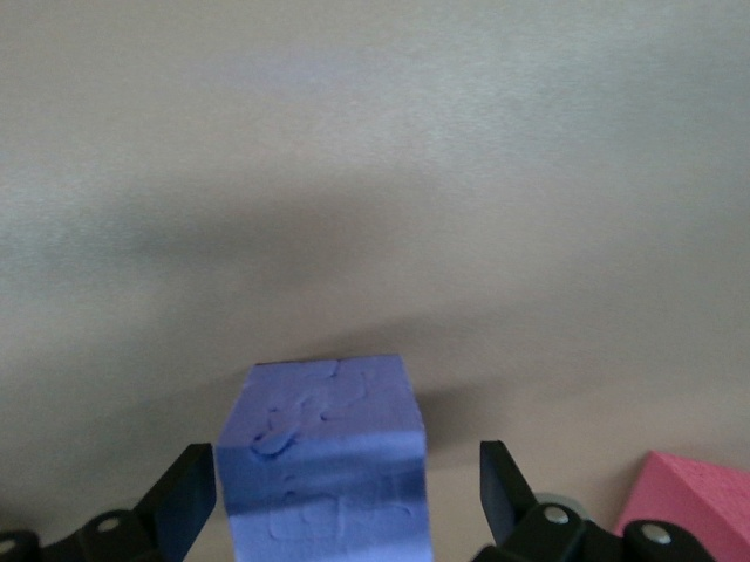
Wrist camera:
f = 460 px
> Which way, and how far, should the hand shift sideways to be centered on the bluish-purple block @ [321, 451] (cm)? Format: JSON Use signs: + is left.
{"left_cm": 0.6}
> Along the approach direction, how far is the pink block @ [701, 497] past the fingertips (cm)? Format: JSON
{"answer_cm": 1.5}
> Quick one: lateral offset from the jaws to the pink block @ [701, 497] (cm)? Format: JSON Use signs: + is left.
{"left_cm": -14.3}
